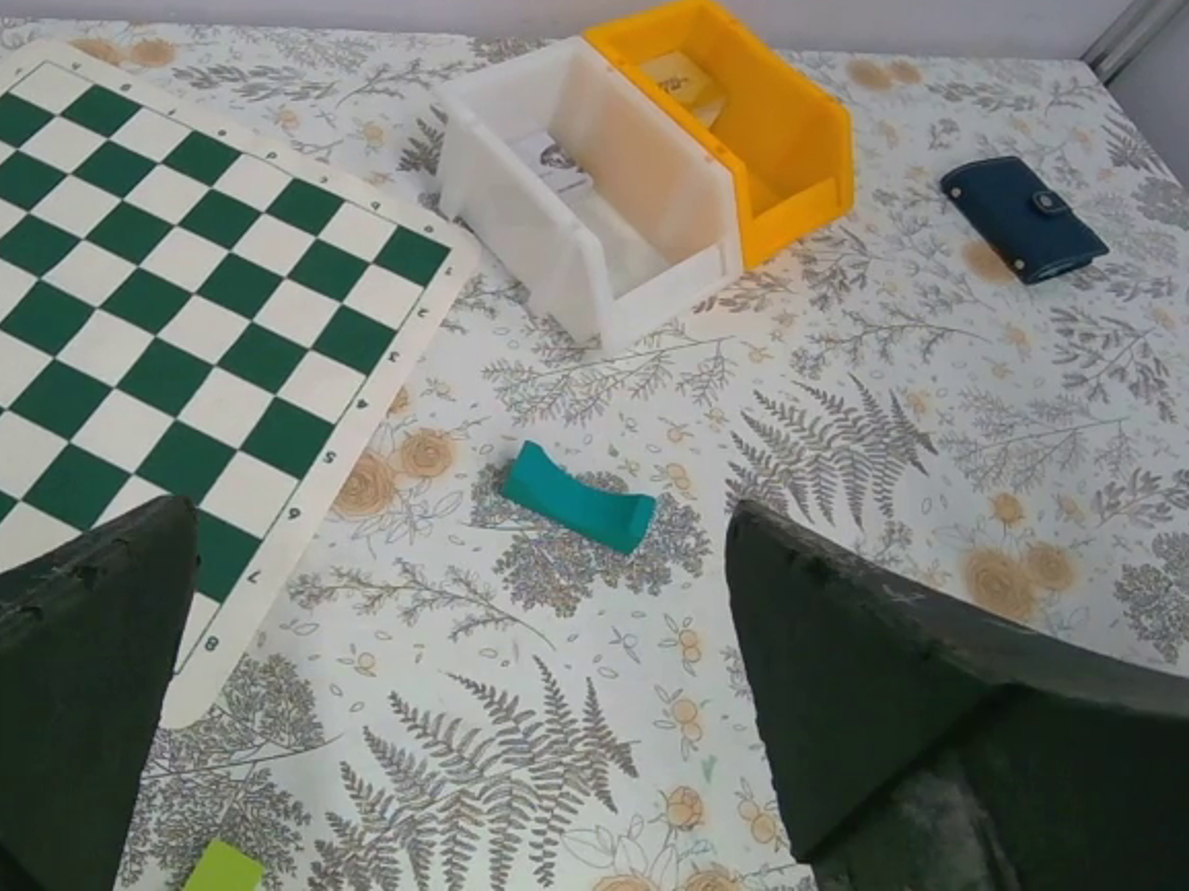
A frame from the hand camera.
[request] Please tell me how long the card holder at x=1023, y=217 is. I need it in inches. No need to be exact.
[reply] 4in
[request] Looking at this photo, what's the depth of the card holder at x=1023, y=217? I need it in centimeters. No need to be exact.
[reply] 65cm
